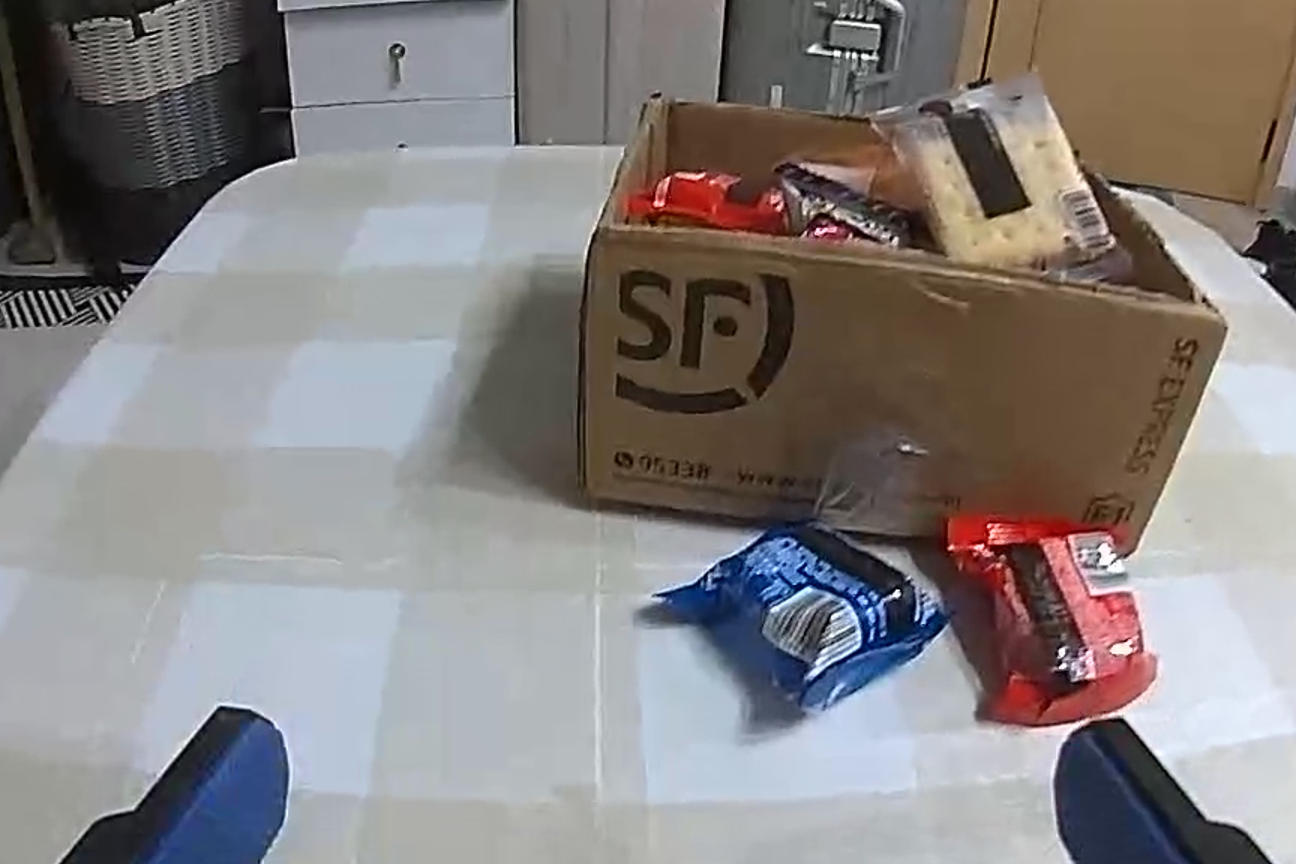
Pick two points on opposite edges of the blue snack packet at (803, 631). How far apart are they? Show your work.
Physical span ≈ 5.3 cm
Edge pixels: (750, 541), (844, 700)
Apparent span = √((844 - 750)² + (700 - 541)²) = 185 px
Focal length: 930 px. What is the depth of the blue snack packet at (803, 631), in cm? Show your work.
Distance = focal length · physical span / apparent span = 930 · 5.3 / 185 = 26.6 cm
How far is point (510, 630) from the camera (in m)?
0.27
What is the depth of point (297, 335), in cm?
38.4
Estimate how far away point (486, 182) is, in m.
0.53
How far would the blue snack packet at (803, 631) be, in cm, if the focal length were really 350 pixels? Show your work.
Distance = focal length · physical span / apparent span = 350 · 5.3 / 185 = 10.0 cm
